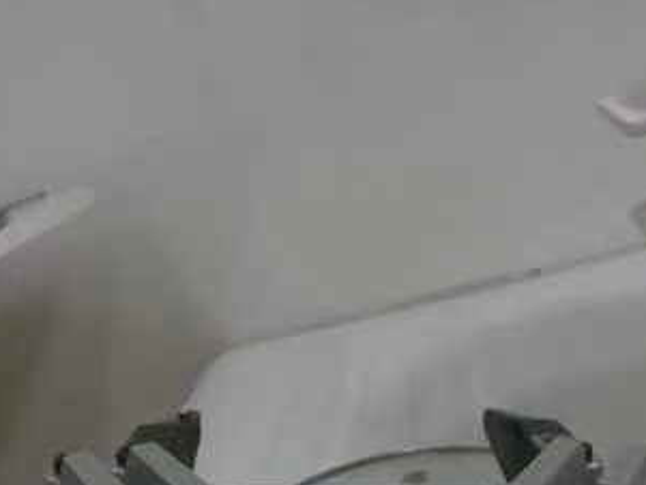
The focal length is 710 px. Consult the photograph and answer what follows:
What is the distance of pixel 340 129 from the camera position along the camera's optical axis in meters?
0.67

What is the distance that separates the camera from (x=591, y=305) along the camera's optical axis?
58.3 cm

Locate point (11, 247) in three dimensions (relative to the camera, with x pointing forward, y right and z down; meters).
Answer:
(0.478, -0.214, 0.004)

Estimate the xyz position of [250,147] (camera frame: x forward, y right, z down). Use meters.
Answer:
(0.688, -0.072, -0.092)

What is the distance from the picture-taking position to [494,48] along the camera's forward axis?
2.089ft

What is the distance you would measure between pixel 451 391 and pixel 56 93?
47.8 centimetres

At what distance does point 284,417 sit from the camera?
54.9 centimetres

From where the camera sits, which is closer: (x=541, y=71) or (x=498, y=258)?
(x=541, y=71)

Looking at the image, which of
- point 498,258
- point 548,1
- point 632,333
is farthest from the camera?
point 498,258

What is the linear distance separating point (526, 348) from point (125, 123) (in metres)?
0.43

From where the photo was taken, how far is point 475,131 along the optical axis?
659 mm

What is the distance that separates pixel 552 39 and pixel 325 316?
33.9 cm

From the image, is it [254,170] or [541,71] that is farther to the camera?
[254,170]

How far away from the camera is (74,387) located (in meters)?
0.79

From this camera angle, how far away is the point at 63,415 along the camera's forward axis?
802mm

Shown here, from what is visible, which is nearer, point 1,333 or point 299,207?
point 299,207

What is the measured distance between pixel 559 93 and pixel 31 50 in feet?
1.66

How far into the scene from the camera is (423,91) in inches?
25.79

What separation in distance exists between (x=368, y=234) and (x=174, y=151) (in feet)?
0.68

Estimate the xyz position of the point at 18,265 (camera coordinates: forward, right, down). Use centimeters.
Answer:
(75.5, -33.1, 2.5)

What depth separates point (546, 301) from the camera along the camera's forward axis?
61.9cm

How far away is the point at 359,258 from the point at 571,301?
0.21m

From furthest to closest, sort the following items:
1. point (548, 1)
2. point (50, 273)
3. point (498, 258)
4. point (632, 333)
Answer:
point (50, 273) > point (498, 258) > point (548, 1) > point (632, 333)
